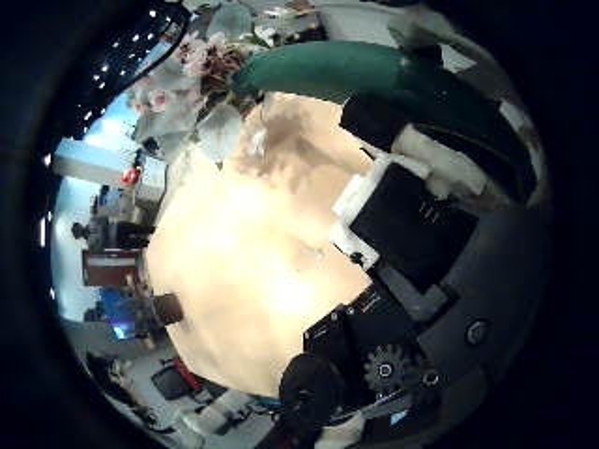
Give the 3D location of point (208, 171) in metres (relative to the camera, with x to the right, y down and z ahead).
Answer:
(-0.250, -0.145, 0.355)

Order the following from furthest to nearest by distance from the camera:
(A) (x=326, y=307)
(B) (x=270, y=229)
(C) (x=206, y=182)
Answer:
1. (C) (x=206, y=182)
2. (B) (x=270, y=229)
3. (A) (x=326, y=307)

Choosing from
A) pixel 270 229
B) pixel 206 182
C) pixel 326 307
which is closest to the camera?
pixel 326 307

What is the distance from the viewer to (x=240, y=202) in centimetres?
29.2

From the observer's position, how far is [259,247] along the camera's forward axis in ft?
0.863

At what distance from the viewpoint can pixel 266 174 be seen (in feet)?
0.896

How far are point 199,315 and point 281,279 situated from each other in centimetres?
34.1

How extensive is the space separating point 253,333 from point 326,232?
0.272 meters

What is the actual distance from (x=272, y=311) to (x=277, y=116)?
42.0cm

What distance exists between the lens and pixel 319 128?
0.241 m

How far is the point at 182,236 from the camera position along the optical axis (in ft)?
1.250

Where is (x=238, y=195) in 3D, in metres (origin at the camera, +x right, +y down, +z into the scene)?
(-0.125, -0.057, 0.297)

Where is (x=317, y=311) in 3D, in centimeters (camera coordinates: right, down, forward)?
(3.7, 15.2, 21.0)

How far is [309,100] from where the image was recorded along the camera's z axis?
25.7cm

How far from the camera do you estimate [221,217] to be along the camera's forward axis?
1.019ft

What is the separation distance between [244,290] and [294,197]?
218mm

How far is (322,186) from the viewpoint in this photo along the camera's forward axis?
0.750 feet

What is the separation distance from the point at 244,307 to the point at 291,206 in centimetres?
23.7

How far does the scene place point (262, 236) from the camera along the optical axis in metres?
0.262

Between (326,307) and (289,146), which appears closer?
(326,307)

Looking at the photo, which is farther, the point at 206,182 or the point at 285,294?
the point at 206,182

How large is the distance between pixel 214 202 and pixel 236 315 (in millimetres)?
278

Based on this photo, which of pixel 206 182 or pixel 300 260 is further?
pixel 206 182
